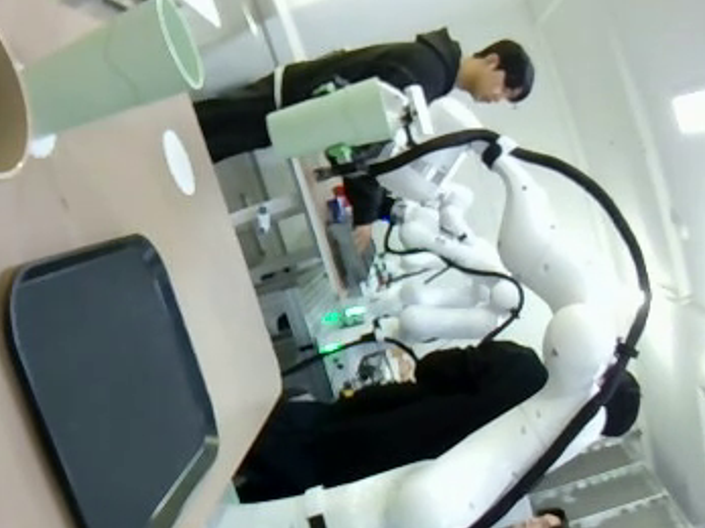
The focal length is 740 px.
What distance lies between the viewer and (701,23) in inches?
124.33

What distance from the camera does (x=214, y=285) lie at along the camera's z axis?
1.020 metres

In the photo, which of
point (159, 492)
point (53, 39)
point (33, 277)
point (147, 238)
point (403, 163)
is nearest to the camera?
point (33, 277)

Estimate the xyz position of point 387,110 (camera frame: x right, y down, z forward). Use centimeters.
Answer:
(5.0, -20.9, 100.3)

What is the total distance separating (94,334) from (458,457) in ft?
1.955

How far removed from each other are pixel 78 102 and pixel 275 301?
2.062 metres

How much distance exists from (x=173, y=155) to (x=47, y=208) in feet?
1.376

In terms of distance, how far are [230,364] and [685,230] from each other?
3.595m

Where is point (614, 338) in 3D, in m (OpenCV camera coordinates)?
(0.392, 0.102, 1.057)

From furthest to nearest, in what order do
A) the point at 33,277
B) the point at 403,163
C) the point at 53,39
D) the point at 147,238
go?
the point at 403,163 → the point at 147,238 → the point at 53,39 → the point at 33,277

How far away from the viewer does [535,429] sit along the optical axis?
1042 millimetres

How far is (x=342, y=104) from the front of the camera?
1001 mm

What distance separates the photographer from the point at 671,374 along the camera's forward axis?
4462 mm

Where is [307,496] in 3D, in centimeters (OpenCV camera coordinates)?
(-6.3, 35.5, 109.7)

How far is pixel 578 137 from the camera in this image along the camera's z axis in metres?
5.088

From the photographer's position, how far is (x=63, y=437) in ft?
1.703

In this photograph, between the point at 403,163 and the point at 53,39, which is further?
the point at 403,163

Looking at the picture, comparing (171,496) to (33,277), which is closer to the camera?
(33,277)

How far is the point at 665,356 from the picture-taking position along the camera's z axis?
4.517m

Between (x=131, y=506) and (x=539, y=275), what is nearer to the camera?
(x=131, y=506)

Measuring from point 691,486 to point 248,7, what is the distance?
394.9 cm

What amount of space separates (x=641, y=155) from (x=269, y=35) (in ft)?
7.440

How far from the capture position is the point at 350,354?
2634 mm
